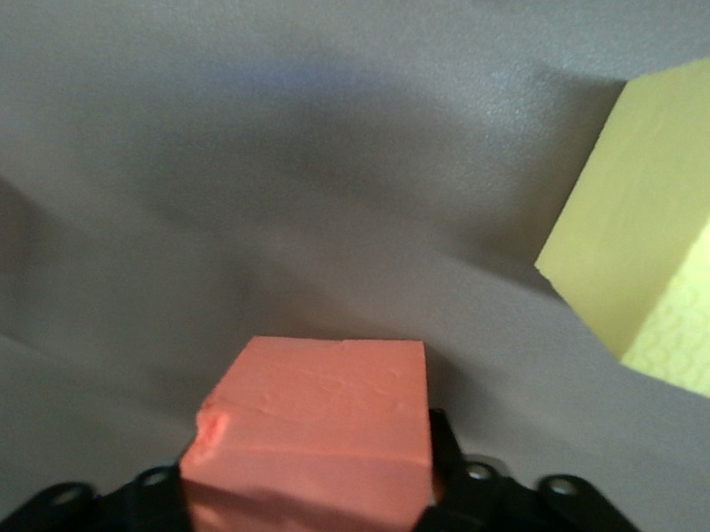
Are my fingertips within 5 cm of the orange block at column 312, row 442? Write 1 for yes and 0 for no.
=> 0
